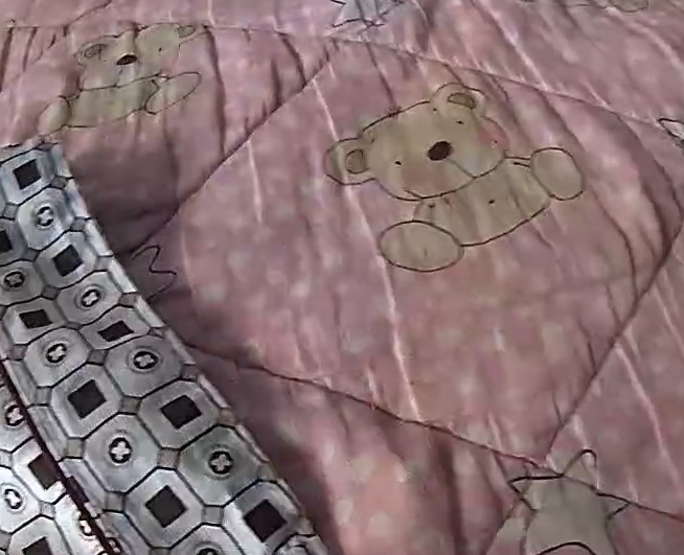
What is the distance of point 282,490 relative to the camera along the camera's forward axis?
0.137 metres

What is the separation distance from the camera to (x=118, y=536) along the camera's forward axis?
128 millimetres

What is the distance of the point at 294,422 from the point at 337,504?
2.2 cm

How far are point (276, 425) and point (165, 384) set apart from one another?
2.9 centimetres

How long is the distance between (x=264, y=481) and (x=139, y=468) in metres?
0.029

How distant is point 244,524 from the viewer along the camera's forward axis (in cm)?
13.2

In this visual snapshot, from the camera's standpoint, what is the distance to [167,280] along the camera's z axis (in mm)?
174

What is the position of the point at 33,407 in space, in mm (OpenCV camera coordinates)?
(-77, 29, 146)

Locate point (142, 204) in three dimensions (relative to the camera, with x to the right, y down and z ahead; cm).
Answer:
(-6.0, -2.4, 19.1)

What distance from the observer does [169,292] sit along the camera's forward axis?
0.171m

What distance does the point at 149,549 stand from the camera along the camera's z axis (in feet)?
0.416

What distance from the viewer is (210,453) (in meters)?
0.141

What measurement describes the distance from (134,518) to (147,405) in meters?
0.027

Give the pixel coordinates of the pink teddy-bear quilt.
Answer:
(660,389)

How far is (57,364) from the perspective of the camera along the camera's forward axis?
15.4cm
